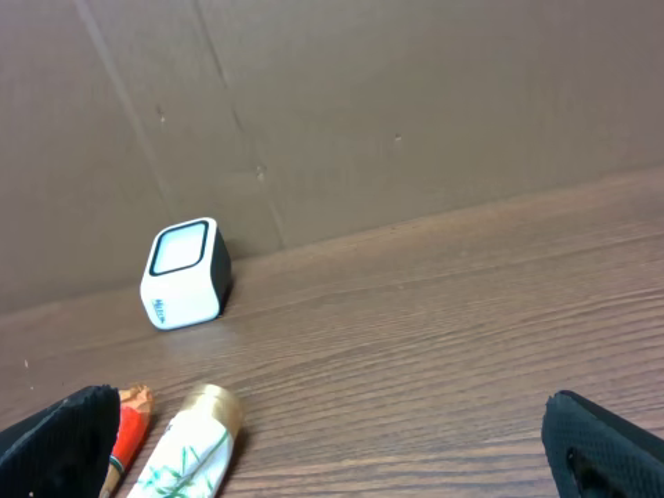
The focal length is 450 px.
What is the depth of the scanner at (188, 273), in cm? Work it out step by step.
Physical span ≈ 11.2 cm
Edges: (140, 285), (230, 263)
Span in pixels = √((230 - 140)² + (285 - 263)²) = 93 px
Depth = focal length × physical span / span in pixels = 450 × 11.2 / 93 = 54.2 cm
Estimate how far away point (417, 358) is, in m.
0.38
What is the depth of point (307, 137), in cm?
59.6
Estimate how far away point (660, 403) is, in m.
0.28
